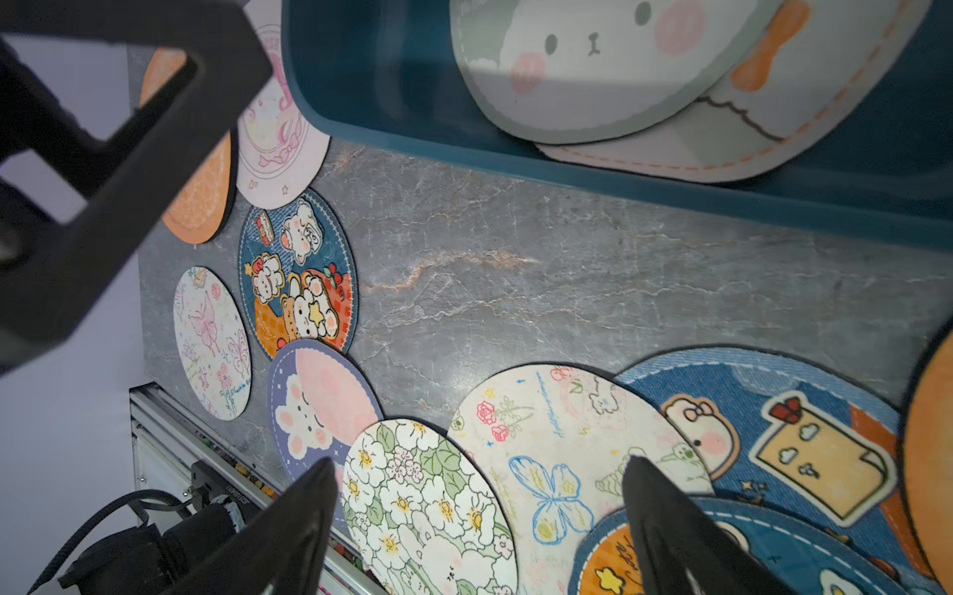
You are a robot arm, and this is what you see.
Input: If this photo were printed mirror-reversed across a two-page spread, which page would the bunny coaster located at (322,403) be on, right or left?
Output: right
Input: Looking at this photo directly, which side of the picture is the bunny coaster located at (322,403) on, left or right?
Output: left
